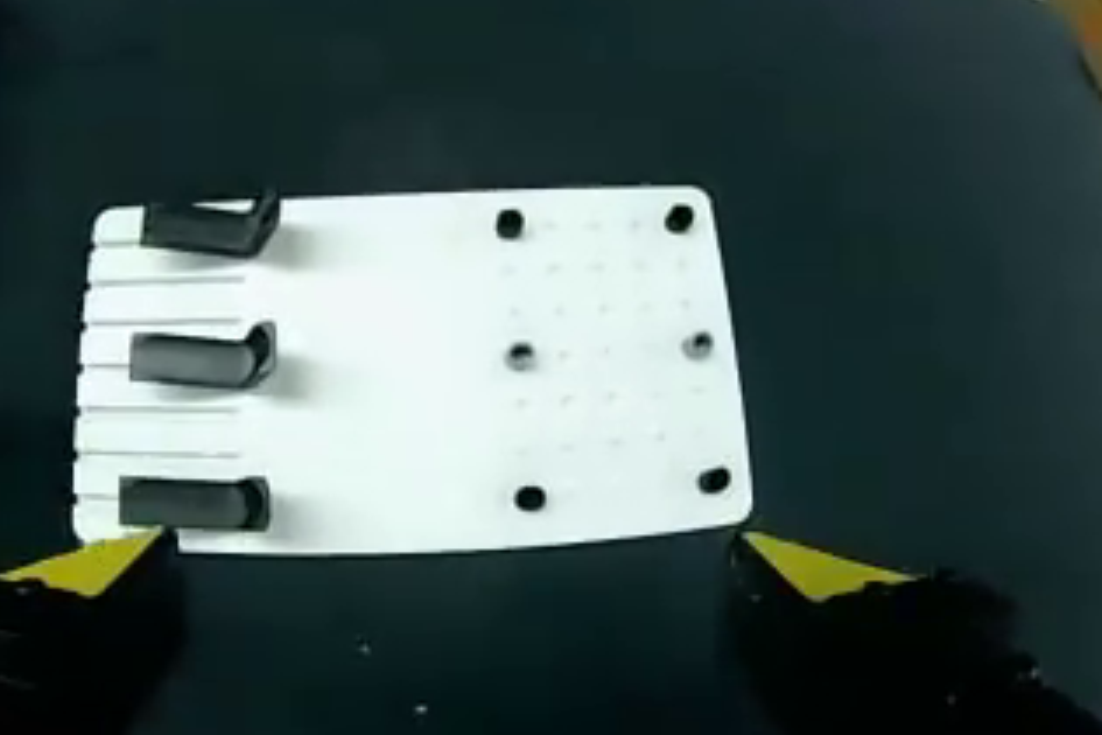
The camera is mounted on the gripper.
Operator: Grasp planning: width of the board?
Robot: approximately 16.0cm
Operator: Range to the board?
Robot: approximately 31.1cm
